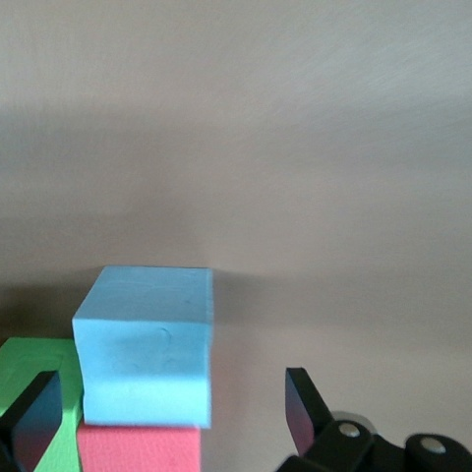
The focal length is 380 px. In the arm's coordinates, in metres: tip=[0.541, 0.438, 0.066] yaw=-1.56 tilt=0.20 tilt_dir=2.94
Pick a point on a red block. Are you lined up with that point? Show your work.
Red block: pixel (108, 447)
Going straight down, the gripper lands at: (176, 361)
Error right in the picture ≈ -0.036 m
Error up in the picture ≈ -0.051 m
Picture right, in the arm's axes = (cos(yaw), sin(yaw)) = (cos(-1.56), sin(-1.56)) = (0.011, -1.000)
Picture up, in the arm's axes = (-sin(yaw), cos(yaw)) = (1.000, 0.011)
Move = error right × picture right + error up × picture up = -0.036 × (0.011, -1.000) + (-0.051) × (1.000, 0.011) = (-0.051, 0.035) m
Goal = tip + move = (0.541, 0.438) + (-0.051, 0.035) = (0.490, 0.473) m
Length of the move = √((-0.051)² + 0.035²) = 0.062 m
Lined up (within 0.02 m)? 0.062 ≥ 0.02, so no
